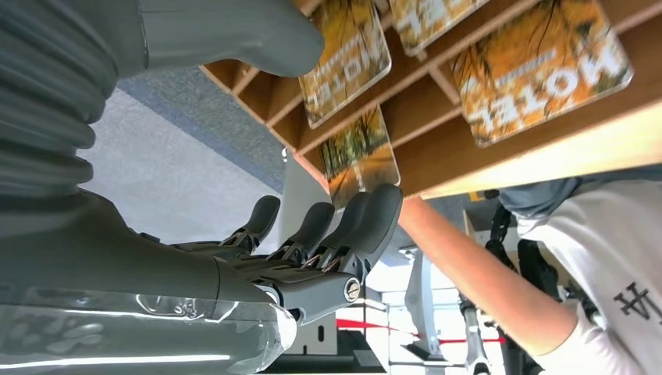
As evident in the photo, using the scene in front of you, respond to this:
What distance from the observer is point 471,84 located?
0.157 meters

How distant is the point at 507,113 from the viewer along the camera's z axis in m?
0.145

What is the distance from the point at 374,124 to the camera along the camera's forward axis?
0.195m

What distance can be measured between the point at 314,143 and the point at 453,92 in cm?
8.2

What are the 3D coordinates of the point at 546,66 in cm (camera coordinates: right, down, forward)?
(8.8, -5.1, 13.5)

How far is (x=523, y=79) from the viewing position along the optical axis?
0.462ft

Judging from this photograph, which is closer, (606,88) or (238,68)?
(606,88)

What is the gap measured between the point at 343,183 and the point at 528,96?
108 millimetres

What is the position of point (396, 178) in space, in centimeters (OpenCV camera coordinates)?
(3.7, -0.7, 18.3)

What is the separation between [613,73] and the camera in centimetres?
12.0

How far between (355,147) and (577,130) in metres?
0.109

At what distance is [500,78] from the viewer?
147 millimetres

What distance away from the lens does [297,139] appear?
21.1cm

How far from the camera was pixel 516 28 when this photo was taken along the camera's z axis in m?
0.144

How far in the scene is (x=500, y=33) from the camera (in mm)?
148

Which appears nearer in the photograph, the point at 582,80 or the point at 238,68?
the point at 582,80

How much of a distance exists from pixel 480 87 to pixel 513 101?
0.055 feet

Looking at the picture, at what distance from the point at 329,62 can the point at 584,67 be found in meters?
0.105

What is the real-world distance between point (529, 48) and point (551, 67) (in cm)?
1.3

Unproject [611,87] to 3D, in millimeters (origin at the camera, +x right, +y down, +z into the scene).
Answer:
(101, -38, 120)
